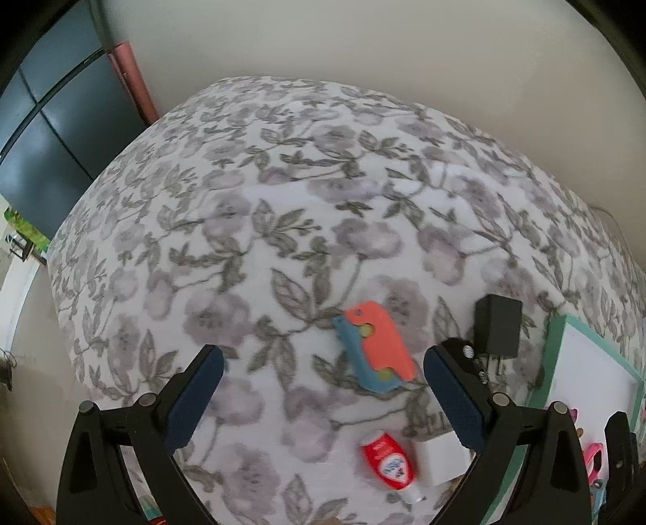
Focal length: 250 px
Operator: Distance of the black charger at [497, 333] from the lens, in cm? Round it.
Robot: Around 16 cm.
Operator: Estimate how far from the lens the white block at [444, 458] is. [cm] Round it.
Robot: Estimated at 13 cm.
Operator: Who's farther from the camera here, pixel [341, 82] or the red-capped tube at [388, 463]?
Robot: Looks like pixel [341, 82].
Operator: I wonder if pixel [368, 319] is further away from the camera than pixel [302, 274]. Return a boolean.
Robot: false
